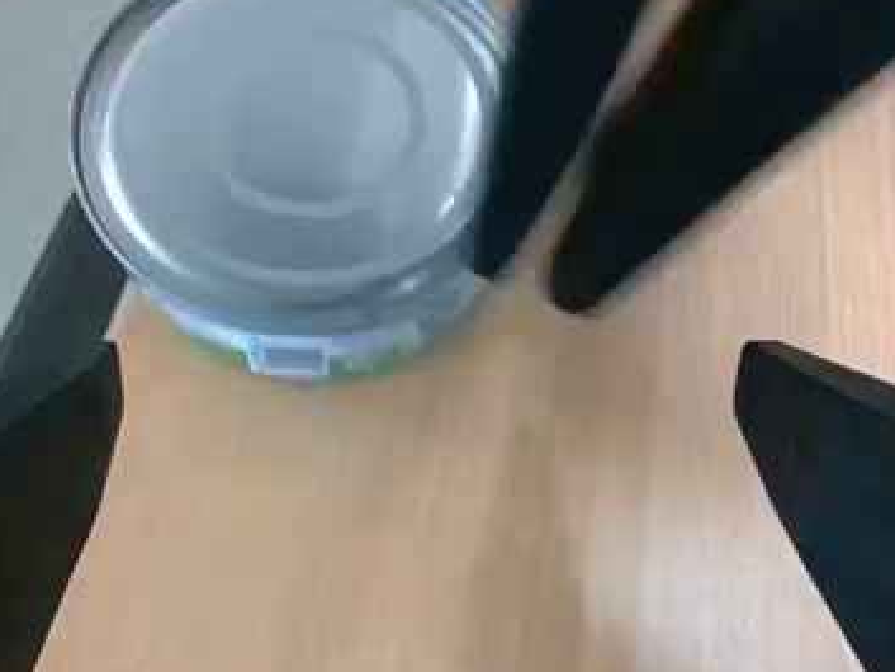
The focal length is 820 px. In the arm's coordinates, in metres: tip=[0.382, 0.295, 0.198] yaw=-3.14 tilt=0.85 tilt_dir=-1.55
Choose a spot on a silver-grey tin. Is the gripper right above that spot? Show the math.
Silver-grey tin: at (320, 29)
Spot straight below the gripper: (435, 374)
Error right in the picture ≈ -0.018 m
Error up in the picture ≈ 0.068 m
Picture right, in the arm's axes = (cos(yaw), sin(yaw)) = (cos(-3.14), sin(-3.14)) = (-1.000, -0.002)
Picture up, in the arm's axes = (-sin(yaw), cos(yaw)) = (0.002, -1.000)
Move = error right × picture right + error up × picture up = -0.018 × (-1.000, -0.002) + 0.068 × (0.002, -1.000) = (0.018, -0.068) m
New position = tip + move = (0.382, 0.295) + (0.018, -0.068) = (0.400, 0.227) m
Distance to move = √(0.018² + (-0.068)²) = 0.070 m
Lined up (within 0.02 m)? 0.070 ≥ 0.02, so no
